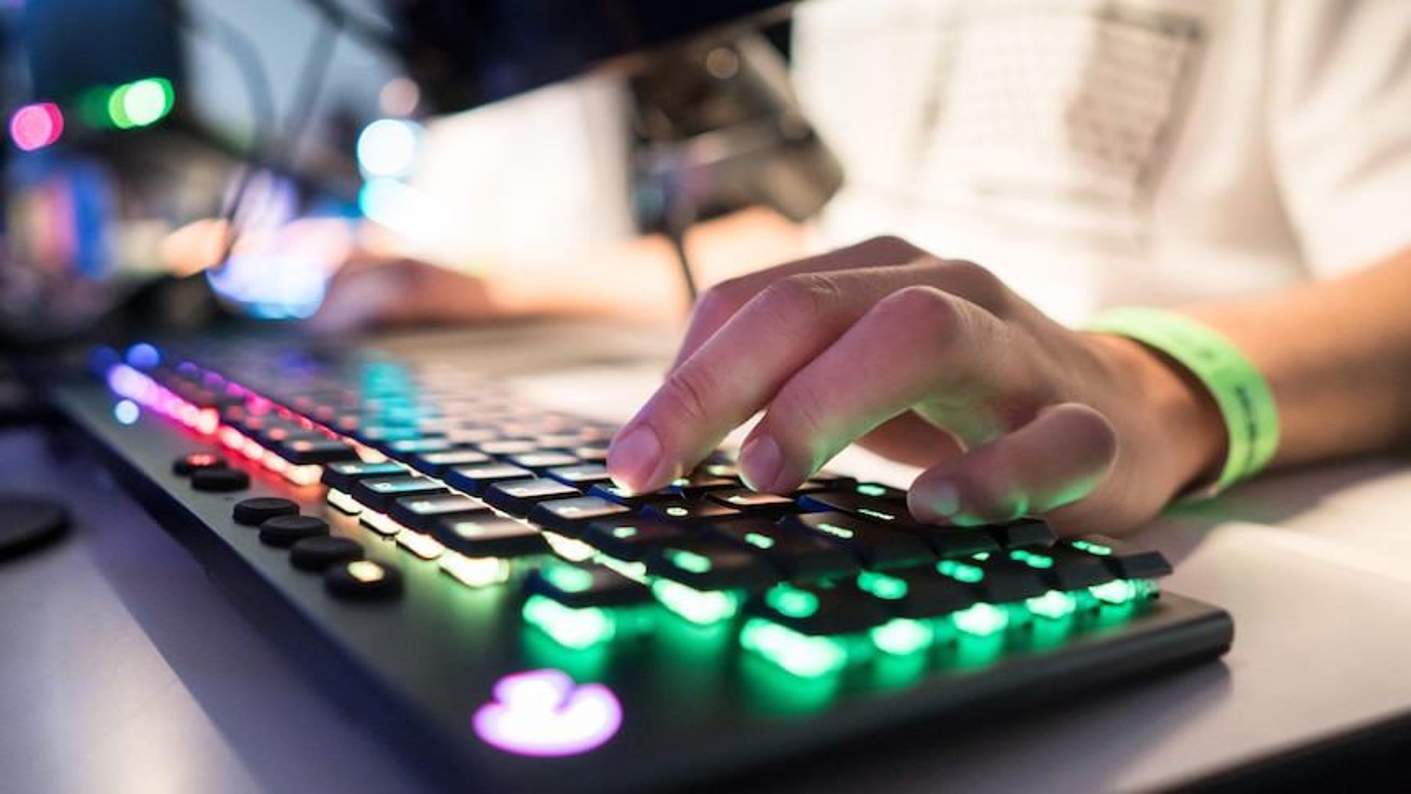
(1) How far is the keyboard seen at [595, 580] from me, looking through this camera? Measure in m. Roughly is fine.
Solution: 0.35
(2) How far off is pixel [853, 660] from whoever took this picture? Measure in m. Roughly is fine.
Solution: 0.33
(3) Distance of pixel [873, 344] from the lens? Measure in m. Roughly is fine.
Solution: 0.44
